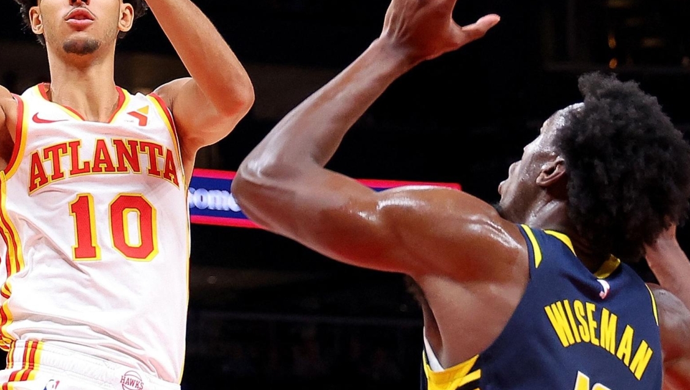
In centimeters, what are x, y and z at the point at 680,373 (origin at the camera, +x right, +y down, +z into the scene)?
(72, 38, 325)

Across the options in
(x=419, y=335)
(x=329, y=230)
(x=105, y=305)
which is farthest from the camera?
(x=419, y=335)

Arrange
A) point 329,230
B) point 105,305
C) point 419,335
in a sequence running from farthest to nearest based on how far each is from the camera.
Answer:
1. point 419,335
2. point 105,305
3. point 329,230

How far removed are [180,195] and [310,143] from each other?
1.72m

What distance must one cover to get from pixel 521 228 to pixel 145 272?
165cm

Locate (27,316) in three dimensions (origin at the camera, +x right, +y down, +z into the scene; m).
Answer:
(-0.90, 0.35, 4.20)

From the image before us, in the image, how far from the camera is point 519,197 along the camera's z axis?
121 inches

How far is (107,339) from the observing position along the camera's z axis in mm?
4144

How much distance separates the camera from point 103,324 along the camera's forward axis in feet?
13.6

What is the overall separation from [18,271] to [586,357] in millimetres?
1983

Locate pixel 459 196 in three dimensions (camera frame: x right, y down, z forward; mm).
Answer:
(217, 3, 2831)

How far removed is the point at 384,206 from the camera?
9.07 feet

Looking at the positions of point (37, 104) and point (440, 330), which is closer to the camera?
point (440, 330)

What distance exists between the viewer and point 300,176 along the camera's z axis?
2776 mm

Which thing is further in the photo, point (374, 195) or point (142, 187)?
point (142, 187)

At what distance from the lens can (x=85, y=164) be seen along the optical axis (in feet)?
14.2

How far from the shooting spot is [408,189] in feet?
9.25

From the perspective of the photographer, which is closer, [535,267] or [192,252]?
[535,267]

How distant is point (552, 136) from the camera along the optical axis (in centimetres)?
300

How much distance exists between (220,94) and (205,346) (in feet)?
44.3

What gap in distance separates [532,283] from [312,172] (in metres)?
0.46

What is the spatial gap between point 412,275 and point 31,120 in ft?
6.32

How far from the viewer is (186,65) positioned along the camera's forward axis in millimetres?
4202
